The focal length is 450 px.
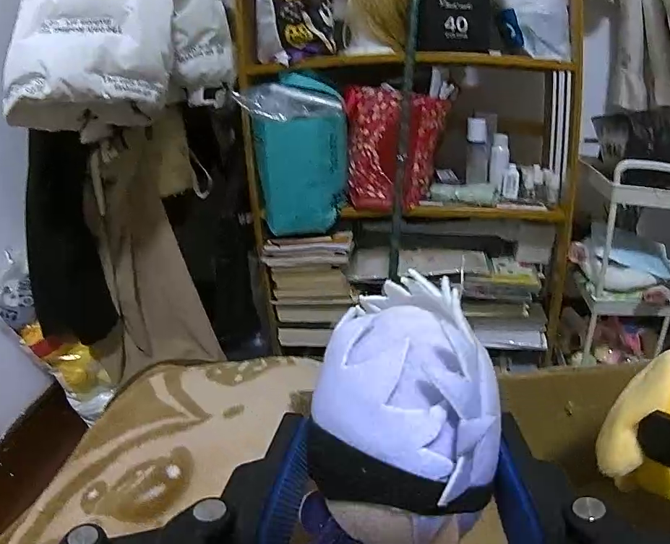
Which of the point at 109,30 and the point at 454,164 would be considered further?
the point at 454,164

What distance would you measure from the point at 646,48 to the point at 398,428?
1.160 meters

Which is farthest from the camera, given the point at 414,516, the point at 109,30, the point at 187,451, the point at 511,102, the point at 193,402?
the point at 511,102

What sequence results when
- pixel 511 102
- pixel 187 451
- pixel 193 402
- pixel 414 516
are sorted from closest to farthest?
pixel 414 516, pixel 187 451, pixel 193 402, pixel 511 102

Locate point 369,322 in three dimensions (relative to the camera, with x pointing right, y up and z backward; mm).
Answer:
(8, -12, -105)

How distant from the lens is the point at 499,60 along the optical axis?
2.523 feet

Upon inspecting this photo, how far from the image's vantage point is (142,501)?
295 mm

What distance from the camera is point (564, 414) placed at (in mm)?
240

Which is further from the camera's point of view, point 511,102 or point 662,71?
point 511,102

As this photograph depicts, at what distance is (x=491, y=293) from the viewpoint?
977 mm

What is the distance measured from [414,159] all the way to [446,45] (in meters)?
0.245

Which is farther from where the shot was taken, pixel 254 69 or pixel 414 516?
pixel 254 69

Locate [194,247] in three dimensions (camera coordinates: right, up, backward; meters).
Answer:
(-0.340, 0.063, -1.044)

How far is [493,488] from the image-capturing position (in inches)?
3.50

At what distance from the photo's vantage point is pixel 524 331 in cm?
98.6

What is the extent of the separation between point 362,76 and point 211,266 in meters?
0.567

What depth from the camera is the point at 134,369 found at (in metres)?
0.988

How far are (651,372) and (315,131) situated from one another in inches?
30.61

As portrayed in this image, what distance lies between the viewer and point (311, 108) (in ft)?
2.718

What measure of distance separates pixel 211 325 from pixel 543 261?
82.9 cm

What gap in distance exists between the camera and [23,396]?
0.931 meters

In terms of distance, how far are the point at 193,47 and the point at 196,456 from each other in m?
0.703

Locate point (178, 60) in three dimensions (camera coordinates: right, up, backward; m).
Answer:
(-0.302, 0.395, -0.730)
